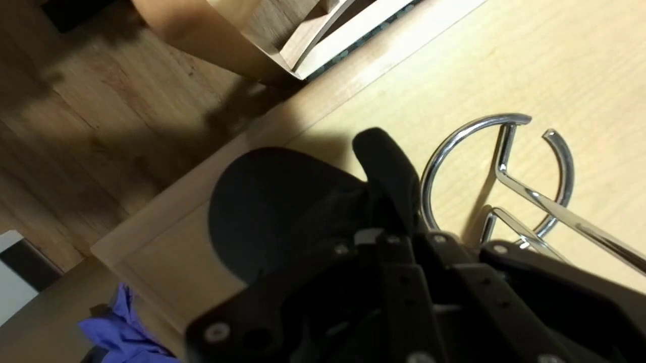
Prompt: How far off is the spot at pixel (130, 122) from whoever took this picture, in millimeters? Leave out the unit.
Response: 1029

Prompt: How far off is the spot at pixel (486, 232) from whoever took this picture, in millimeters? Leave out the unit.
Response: 325

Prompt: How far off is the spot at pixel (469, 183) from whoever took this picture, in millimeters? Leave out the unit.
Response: 316

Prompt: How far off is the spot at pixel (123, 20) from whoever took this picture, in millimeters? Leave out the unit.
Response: 945

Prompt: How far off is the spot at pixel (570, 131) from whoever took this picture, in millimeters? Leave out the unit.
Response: 306

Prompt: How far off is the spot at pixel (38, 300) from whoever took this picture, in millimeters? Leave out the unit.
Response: 904

